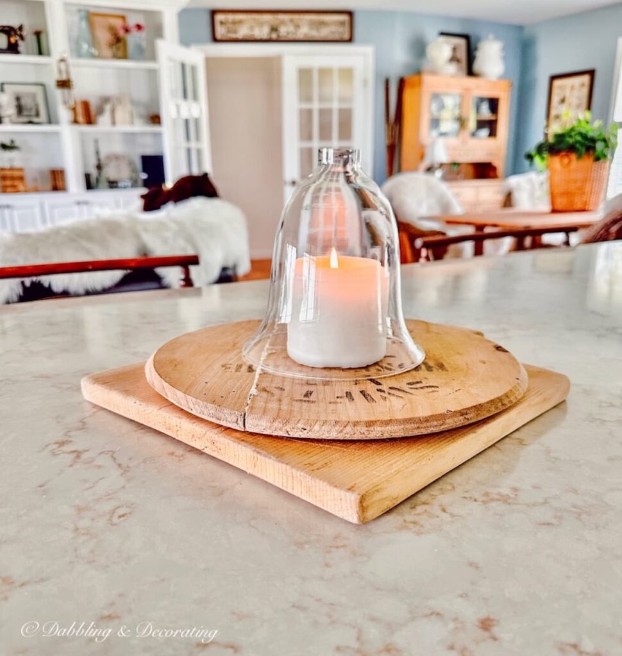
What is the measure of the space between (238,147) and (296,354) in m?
5.65

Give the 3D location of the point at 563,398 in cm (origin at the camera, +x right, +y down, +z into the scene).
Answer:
(22, 6, 52)

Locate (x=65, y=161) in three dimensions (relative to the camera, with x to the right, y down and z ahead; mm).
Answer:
(-1878, -1271, 4516)

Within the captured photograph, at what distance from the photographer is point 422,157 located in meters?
5.36

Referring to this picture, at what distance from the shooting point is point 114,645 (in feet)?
0.86

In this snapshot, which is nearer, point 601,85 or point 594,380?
point 594,380

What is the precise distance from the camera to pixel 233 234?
2.61 m

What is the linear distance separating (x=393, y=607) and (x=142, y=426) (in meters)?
0.27

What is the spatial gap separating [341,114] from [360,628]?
17.9ft

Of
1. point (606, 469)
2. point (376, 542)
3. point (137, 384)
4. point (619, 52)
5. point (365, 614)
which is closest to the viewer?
point (365, 614)

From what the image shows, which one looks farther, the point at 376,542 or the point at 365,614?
the point at 376,542

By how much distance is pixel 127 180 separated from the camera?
4887 mm

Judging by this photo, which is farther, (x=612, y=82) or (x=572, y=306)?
(x=612, y=82)

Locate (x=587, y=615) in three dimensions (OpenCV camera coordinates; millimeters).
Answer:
(129, 135, 277)

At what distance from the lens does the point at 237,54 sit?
206 inches

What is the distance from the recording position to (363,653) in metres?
0.26

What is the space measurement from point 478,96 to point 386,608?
603cm

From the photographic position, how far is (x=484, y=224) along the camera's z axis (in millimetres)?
2922

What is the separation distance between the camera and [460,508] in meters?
0.37

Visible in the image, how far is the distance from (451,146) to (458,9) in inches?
45.3

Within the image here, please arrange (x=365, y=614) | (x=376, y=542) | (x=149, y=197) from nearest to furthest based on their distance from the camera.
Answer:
(x=365, y=614) → (x=376, y=542) → (x=149, y=197)

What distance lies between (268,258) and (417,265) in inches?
198

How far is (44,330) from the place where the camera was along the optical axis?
79cm
